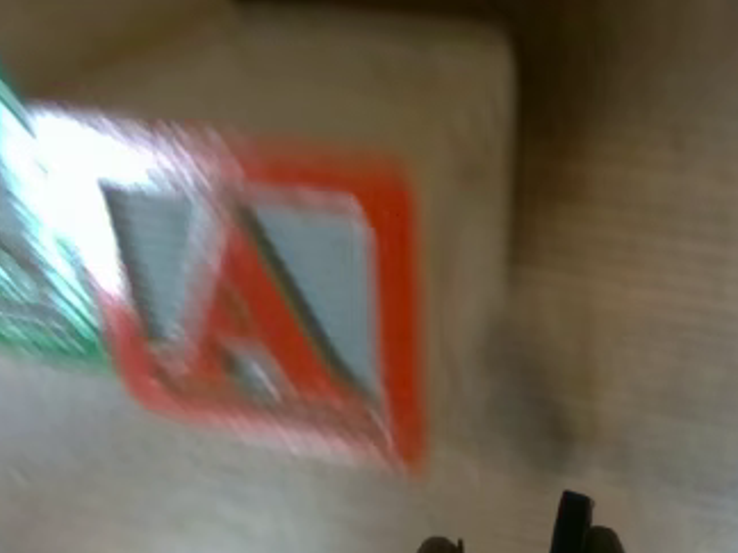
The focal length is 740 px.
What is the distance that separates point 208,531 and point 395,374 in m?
0.100

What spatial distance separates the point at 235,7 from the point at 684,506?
0.085 meters

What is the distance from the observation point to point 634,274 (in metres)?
0.081

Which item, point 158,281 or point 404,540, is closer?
point 158,281

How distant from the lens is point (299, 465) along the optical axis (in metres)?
0.123

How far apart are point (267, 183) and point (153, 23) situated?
28 millimetres

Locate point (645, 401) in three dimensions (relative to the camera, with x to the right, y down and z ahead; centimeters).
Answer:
(3.5, 1.6, 9.0)

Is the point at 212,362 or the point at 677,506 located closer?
the point at 212,362

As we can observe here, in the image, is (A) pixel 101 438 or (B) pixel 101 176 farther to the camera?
(A) pixel 101 438

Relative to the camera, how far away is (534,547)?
11.3 cm

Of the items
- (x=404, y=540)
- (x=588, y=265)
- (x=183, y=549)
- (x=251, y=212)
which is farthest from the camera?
(x=183, y=549)

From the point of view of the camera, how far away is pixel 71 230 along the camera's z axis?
0.212 ft

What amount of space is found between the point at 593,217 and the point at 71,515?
131 millimetres

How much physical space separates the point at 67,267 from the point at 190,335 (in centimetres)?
1.2

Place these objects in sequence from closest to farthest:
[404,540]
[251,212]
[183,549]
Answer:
[251,212]
[404,540]
[183,549]

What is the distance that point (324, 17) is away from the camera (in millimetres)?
79

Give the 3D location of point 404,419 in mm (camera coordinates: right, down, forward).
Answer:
(3, 12, 63)

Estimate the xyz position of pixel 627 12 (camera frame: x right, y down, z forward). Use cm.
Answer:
(2.4, -2.5, 6.7)

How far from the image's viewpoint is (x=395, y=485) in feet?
0.385

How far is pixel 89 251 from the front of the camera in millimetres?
65

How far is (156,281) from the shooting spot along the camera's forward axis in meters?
0.064

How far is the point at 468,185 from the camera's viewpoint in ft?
0.214
